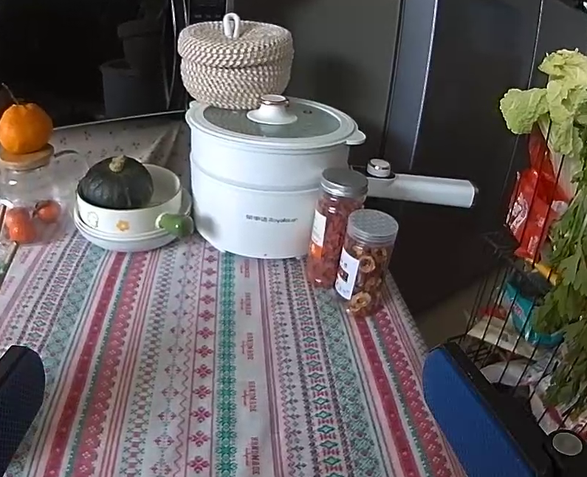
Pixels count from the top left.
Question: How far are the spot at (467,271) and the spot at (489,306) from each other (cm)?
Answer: 46.4 cm.

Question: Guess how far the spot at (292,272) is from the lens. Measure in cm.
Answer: 61.8 cm.

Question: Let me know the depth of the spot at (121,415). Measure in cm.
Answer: 38.1 cm.

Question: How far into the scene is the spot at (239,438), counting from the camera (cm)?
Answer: 38.2 cm.

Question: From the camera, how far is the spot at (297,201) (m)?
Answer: 0.572 m.

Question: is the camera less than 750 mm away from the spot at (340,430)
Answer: Yep.

